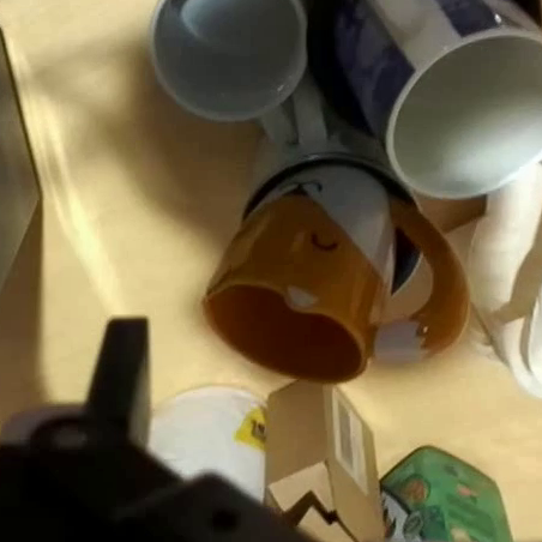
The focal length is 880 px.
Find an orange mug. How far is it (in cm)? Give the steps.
Location: (300, 288)
Edges: (245, 220), (440, 350)
Apparent span = √((440 - 245)² + (350 - 220)²) = 234 px
True span ≈ 11.0 cm
Distance from the camera = focal length × true span / apparent span = 880 × 11.0 / 234 = 41.4 cm
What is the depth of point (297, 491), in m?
0.540
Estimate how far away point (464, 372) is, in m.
0.610
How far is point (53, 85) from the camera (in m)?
0.520
